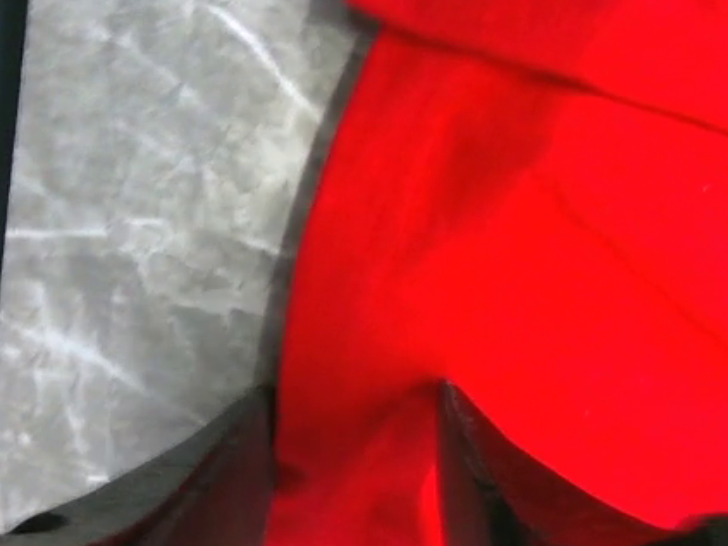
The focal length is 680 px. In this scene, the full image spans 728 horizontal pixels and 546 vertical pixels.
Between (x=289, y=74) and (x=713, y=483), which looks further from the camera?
(x=713, y=483)

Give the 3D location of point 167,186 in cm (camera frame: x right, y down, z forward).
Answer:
(-3.8, -1.7, 13.4)

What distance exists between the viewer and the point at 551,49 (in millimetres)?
123

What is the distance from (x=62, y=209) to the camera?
13.2 centimetres

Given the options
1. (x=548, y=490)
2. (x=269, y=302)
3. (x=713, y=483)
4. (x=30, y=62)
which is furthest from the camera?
(x=713, y=483)

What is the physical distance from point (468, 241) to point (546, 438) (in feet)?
0.17

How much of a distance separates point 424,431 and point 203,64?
0.292 feet

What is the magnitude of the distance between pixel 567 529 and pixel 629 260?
8.6cm

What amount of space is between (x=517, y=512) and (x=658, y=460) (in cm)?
10.1

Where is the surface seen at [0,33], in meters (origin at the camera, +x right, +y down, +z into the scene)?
(-0.063, -0.042, 0.121)

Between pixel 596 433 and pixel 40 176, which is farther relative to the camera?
pixel 596 433

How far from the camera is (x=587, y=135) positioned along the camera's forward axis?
132mm

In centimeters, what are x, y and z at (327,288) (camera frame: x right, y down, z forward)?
(-0.7, 0.3, 13.7)

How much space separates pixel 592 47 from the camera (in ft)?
0.41

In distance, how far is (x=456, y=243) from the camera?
0.445 ft

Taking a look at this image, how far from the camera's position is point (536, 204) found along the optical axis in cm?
13.5

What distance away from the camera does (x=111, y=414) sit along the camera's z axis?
0.480 ft

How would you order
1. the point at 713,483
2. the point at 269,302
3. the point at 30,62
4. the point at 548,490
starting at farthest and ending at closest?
the point at 713,483, the point at 269,302, the point at 30,62, the point at 548,490

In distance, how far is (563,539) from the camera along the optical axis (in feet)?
0.21

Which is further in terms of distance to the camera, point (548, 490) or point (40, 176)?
point (40, 176)

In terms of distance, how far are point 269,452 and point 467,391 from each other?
0.150 ft

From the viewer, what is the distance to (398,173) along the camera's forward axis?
131 mm

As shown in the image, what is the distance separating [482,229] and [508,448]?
0.160 feet
